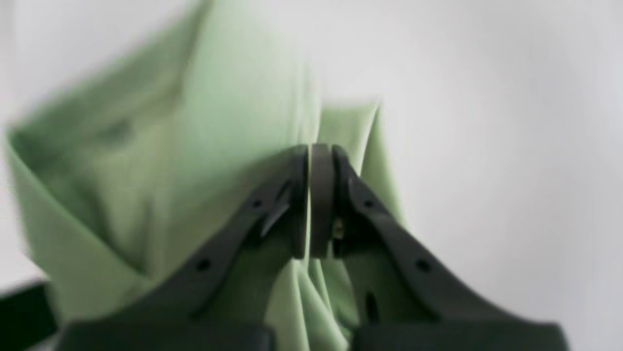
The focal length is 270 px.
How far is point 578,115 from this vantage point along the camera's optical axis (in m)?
0.128

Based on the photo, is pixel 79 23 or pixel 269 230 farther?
pixel 79 23

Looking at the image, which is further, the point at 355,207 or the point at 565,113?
the point at 565,113

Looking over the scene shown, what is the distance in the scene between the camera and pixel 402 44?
14.2 cm

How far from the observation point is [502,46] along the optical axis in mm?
131

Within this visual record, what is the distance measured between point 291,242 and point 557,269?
0.139 m

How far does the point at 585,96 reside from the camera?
0.417ft

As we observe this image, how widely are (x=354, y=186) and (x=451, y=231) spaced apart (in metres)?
0.082

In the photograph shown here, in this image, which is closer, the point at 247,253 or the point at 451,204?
the point at 247,253

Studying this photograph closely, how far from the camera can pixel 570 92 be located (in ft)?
0.420

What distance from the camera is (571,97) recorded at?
0.128m

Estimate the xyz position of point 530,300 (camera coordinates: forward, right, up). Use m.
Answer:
(0.137, 0.112, -0.064)

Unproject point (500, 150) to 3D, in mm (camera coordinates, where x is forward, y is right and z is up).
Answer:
(135, 95, 14)

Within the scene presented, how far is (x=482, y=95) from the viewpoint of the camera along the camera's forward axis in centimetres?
13.5

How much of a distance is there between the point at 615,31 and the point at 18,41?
0.368 m

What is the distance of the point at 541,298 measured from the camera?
136 millimetres

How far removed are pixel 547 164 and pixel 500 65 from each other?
0.180 feet
